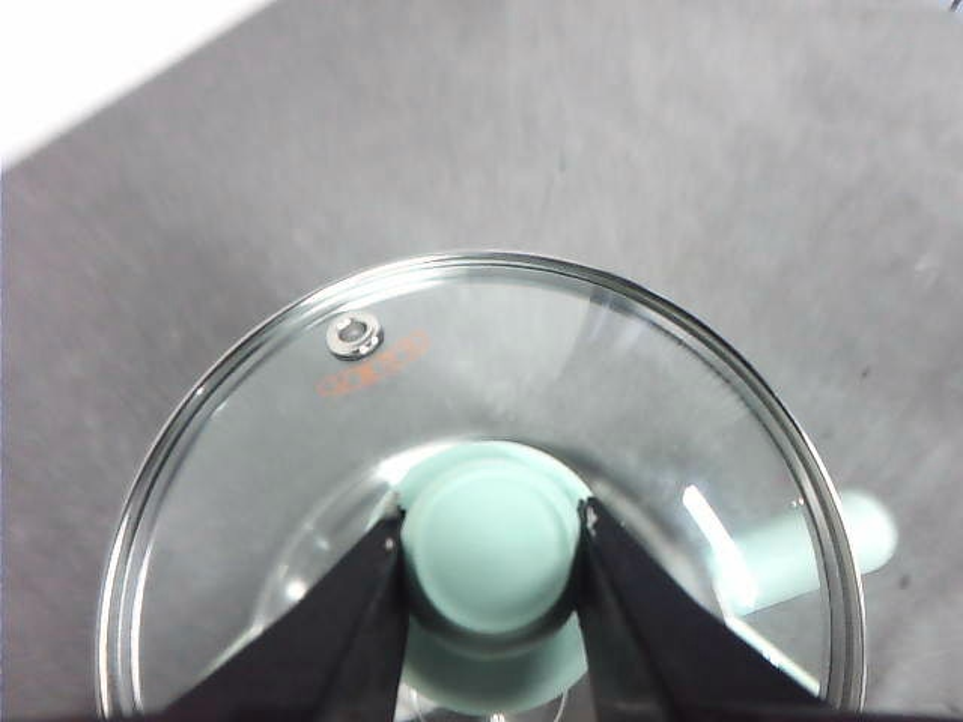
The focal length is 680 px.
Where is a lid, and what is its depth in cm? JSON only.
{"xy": [259, 452], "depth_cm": 16.4}
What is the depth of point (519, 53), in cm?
54.5
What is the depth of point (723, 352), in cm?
16.9
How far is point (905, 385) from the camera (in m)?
0.425
